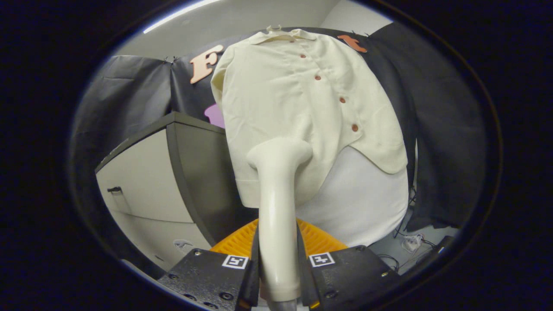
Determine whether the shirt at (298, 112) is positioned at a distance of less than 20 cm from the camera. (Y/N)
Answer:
N.
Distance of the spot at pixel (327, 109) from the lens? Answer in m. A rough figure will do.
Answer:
Its depth is about 0.26 m.
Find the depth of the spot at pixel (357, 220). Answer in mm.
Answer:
Close to 240 mm.
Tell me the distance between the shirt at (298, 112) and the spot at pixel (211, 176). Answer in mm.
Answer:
My estimate is 209 mm.
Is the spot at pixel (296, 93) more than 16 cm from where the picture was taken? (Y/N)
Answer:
Y.
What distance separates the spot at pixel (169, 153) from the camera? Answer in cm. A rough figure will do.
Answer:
Maybe 14 cm.
